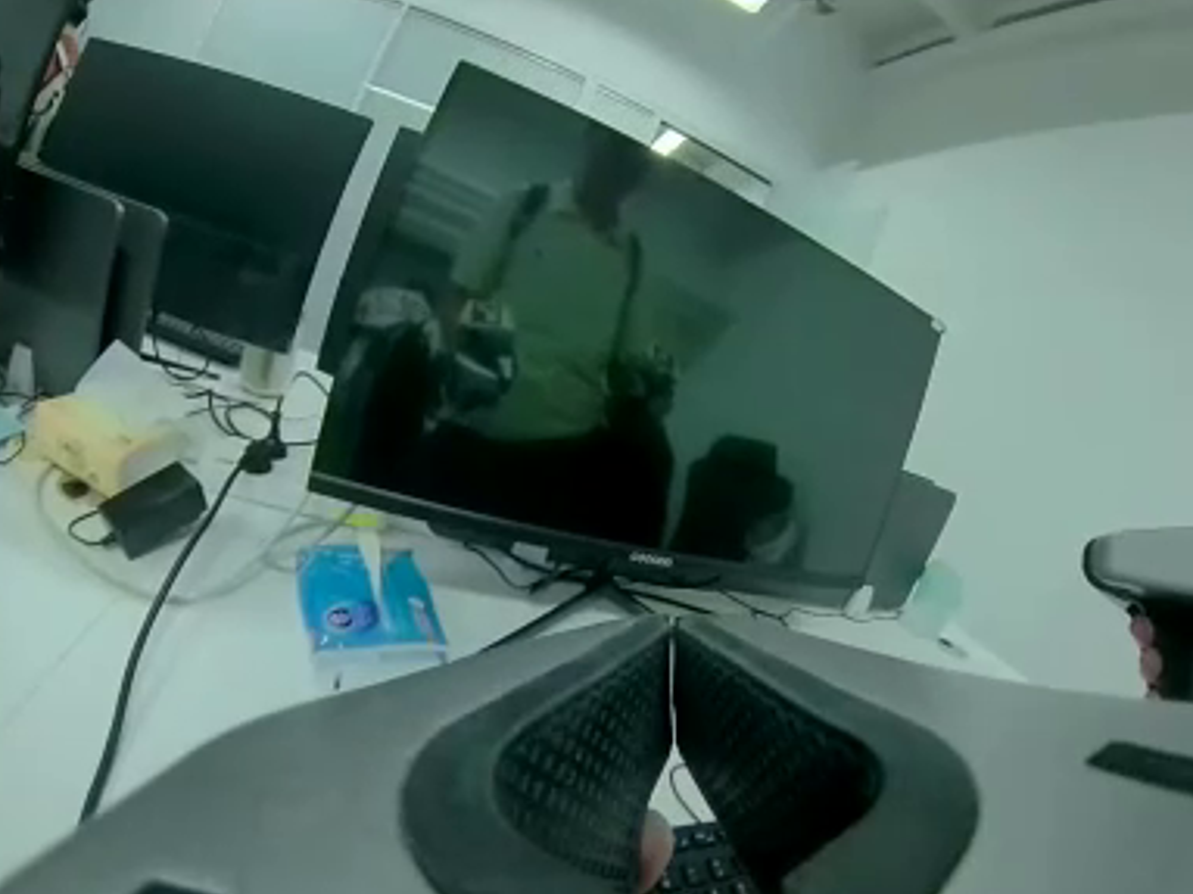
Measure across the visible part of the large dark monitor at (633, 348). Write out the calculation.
Real size ≈ 36.9 cm
Edge pixels: (560, 558), (693, 176)
Apparent size = √((693 - 560)² + (558 - 176)²) = 404 px
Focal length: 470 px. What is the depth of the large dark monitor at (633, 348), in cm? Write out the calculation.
Distance from the camera = focal length · real size / apparent size = 470 · 36.9 / 404 = 42.9 cm
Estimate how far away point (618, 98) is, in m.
2.426
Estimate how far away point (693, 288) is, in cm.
41.8
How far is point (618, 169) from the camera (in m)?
0.382
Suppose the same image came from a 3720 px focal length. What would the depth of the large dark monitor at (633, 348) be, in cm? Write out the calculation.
Distance from the camera = focal length · real size / apparent size = 3720 · 36.9 / 404 = 339.8 cm
